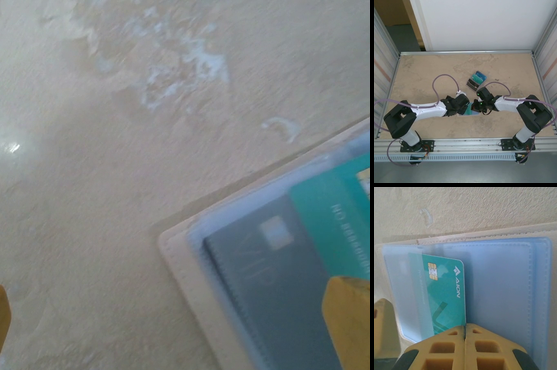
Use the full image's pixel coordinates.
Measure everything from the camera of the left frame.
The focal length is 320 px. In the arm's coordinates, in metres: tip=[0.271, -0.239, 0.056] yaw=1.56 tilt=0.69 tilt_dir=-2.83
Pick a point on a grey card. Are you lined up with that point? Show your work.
Grey card: at (278, 286)
Where the gripper would land, going straight down: (187, 278)
Error right in the image ≈ 0.035 m
Error up in the image ≈ -0.002 m
Image right, in the arm's axes = (cos(yaw), sin(yaw)) = (cos(1.56), sin(1.56)) = (0.011, 1.000)
Image up, in the arm's axes = (-sin(yaw), cos(yaw)) = (-1.000, 0.011)
Move = error right * image right + error up * image up = 0.035 * (0.011, 1.000) + (-0.002) * (-1.000, 0.011) = (0.002, 0.035) m
Goal = tip + move = (0.271, -0.239) + (0.002, 0.035) = (0.273, -0.204) m
Distance to move = sqrt(0.002^2 + 0.035^2) = 0.035 m
Lined up (within 0.02 m)? 0.035 >= 0.02, so no
